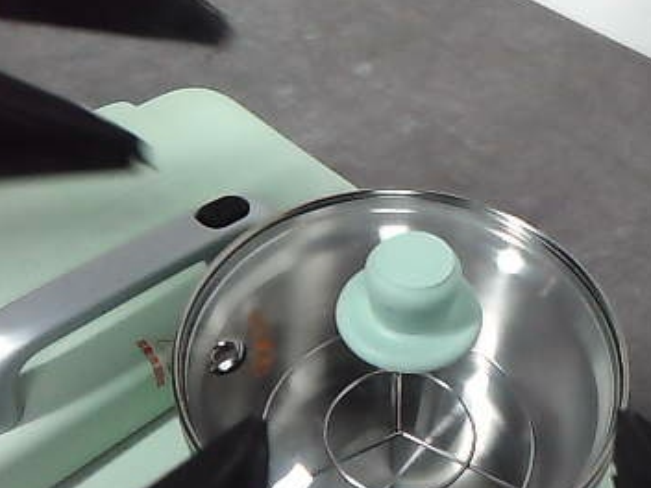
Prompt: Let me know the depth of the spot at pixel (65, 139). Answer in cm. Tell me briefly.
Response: Depth: 19.3 cm.

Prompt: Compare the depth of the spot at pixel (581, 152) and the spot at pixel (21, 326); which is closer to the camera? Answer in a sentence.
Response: It looks like the spot at pixel (21, 326) is nearer.

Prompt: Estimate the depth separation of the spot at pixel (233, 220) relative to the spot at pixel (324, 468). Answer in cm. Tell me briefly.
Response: Something like 5.4 cm.

